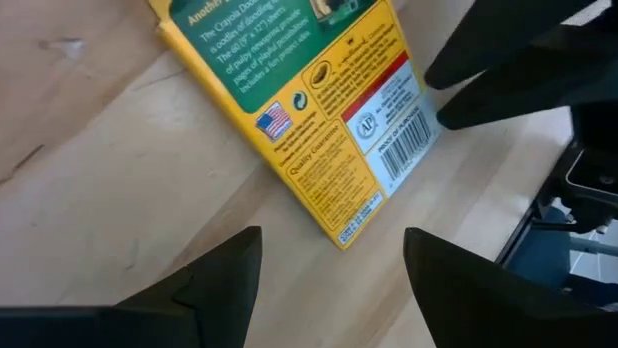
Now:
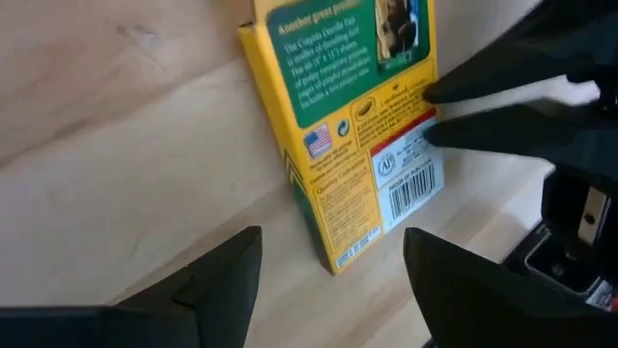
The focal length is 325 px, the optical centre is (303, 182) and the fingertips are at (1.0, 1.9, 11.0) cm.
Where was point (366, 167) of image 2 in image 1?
[342, 134]
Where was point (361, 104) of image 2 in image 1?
[314, 71]
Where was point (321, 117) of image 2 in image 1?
[269, 96]
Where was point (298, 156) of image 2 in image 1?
[257, 142]
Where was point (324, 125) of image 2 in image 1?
[276, 104]
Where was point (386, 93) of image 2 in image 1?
[341, 51]
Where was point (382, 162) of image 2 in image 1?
[360, 125]
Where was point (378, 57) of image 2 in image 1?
[316, 16]
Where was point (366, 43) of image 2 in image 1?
[296, 5]
